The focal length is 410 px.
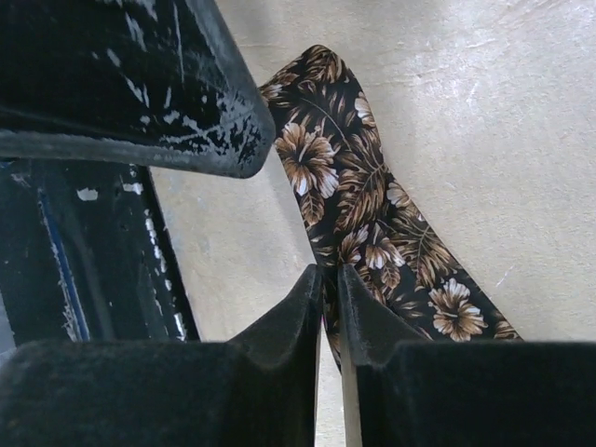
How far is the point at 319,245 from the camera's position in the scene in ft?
0.481

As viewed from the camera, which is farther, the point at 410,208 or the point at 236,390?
the point at 410,208

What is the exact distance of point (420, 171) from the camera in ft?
0.539

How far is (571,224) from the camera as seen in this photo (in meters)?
0.144

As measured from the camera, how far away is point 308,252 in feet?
0.605

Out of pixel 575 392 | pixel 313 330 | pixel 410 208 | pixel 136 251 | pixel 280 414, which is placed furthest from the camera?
pixel 136 251

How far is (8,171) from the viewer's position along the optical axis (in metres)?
0.237

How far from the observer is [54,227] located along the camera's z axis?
23.1 cm

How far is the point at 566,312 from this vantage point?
14.6 cm

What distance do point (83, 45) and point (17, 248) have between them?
8.90 inches

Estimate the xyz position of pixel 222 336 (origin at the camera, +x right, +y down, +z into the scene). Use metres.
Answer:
(-0.037, 0.056, 0.204)

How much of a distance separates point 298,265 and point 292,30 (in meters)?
0.106

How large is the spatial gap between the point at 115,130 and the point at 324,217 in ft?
0.290

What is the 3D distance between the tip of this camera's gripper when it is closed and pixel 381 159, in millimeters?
48

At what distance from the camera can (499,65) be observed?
0.151 metres

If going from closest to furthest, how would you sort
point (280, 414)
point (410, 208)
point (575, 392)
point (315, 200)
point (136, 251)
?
point (575, 392) → point (280, 414) → point (315, 200) → point (410, 208) → point (136, 251)

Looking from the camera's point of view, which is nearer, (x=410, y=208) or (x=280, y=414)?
(x=280, y=414)

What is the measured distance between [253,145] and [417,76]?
0.109 meters

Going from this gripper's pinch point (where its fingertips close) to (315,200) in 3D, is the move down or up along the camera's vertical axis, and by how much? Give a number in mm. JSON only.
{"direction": "up", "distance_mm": 26}

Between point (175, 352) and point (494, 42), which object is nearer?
point (175, 352)

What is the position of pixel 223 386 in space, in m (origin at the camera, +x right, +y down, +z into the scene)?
(-0.006, 0.014, 0.035)

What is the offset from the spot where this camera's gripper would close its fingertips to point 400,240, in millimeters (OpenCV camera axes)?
(31, -11, 14)

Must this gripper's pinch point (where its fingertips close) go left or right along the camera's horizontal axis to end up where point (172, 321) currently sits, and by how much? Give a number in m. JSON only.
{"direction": "left", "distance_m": 0.075}

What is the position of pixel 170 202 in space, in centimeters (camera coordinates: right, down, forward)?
(-6.3, -1.0, 21.0)

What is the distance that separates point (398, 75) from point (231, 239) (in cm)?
10.6

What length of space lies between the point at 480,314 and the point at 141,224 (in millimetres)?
167

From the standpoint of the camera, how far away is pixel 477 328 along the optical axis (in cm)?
15.5
